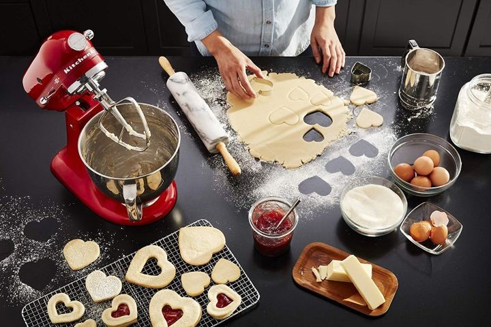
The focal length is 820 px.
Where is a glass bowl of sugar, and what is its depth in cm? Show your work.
Position in the image: (373, 206)
Edges: (340, 199), (405, 212)
Size in pixels = sqrt((405 - 340)**2 + (212 - 199)**2) = 66 px
Real size ~ 14.3 cm
Distance from the camera = focal length * real size / size in pixels = 820 * 14.3 / 66 = 177.7 cm
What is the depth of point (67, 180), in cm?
184.1
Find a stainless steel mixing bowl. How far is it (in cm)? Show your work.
Position in the image: (127, 163)
Edges: (129, 218), (138, 103)
Size in pixels = sqrt((138 - 129)**2 + (218 - 103)**2) = 115 px
Real size ~ 25.0 cm
Distance from the camera = focal length * real size / size in pixels = 820 * 25.0 / 115 = 178.3 cm
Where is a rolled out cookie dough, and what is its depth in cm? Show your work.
Position in the image: (286, 119)
Edges: (230, 122), (348, 116)
Size in pixels = sqrt((348 - 230)**2 + (122 - 116)**2) = 118 px
Real size ~ 29.0 cm
Distance from the camera = focal length * real size / size in pixels = 820 * 29.0 / 118 = 201.5 cm
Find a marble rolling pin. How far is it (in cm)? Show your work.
Position in the image: (198, 114)
Edges: (161, 56), (239, 174)
Size in pixels = sqrt((239 - 161)**2 + (174 - 56)**2) = 141 px
Real size ~ 33.5 cm
Distance from the camera = focal length * real size / size in pixels = 820 * 33.5 / 141 = 194.8 cm
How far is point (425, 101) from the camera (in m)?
2.00
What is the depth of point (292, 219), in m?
1.73
